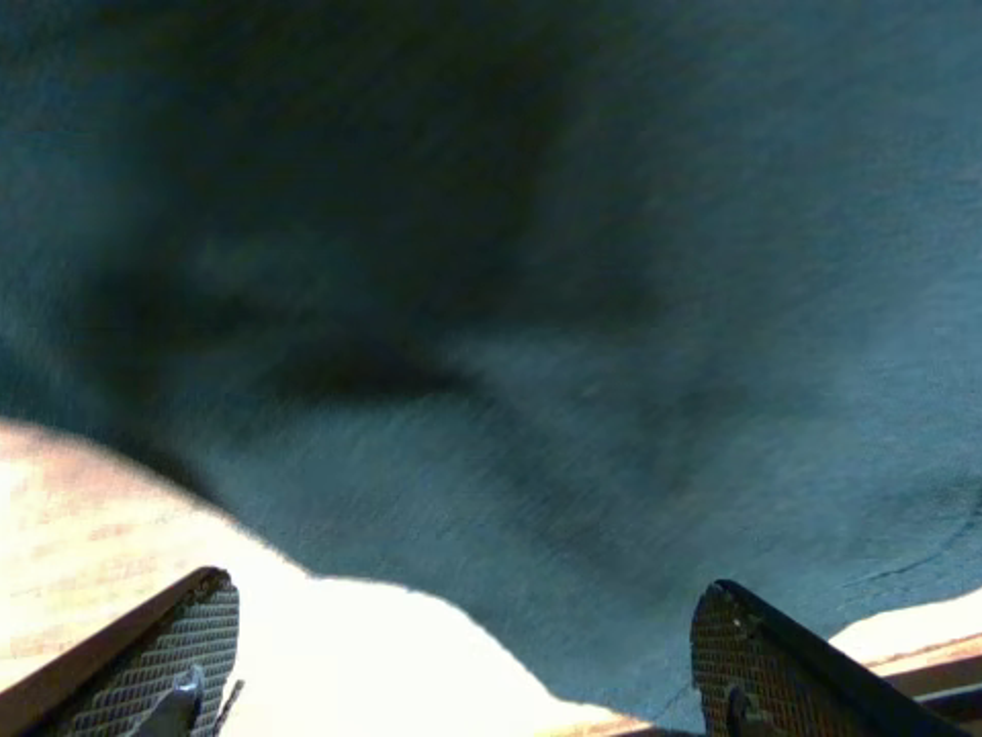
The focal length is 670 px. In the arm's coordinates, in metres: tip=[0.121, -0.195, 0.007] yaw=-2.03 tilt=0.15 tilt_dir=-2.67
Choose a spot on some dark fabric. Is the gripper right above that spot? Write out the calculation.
Dark fabric: at (594, 299)
Going straight down, the gripper lands at: (455, 534)
Error right in the picture ≈ 0.019 m
Error up in the picture ≈ 0.040 m
Picture right, in the arm's axes = (cos(yaw), sin(yaw)) = (cos(-2.03), sin(-2.03)) = (-0.443, -0.896)
Picture up, in the arm's axes = (-sin(yaw), cos(yaw)) = (0.896, -0.443)
Move = error right × picture right + error up × picture up = 0.019 × (-0.443, -0.896) + 0.040 × (0.896, -0.443) = (0.027, -0.035) m
New position = tip + move = (0.121, -0.195) + (0.027, -0.035) = (0.148, -0.230) m
Length of the move = √(0.027² + (-0.035)²) = 0.044 m
Lined up (within 0.02 m)? 0.044 ≥ 0.02, so no
